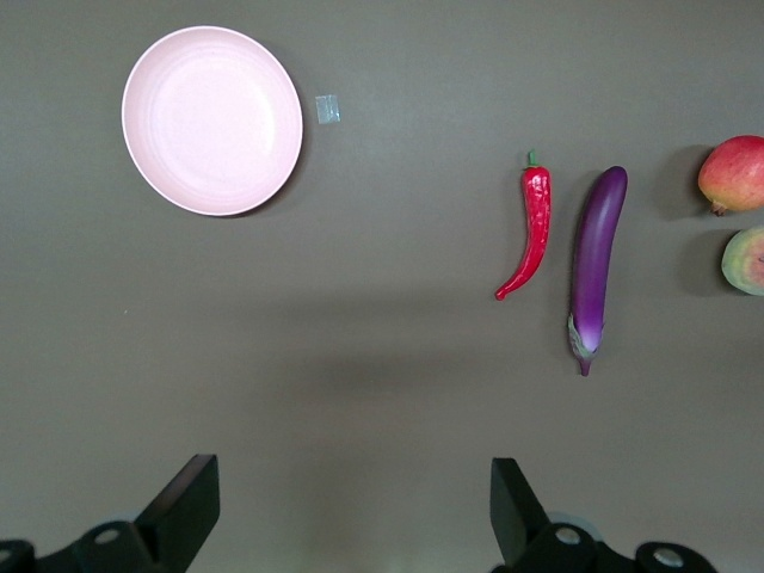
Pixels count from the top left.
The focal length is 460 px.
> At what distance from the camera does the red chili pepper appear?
53.8 cm or so.
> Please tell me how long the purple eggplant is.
Looks like 22.7 cm.
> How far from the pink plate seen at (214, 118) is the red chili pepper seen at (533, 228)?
About 38.5 cm apart.
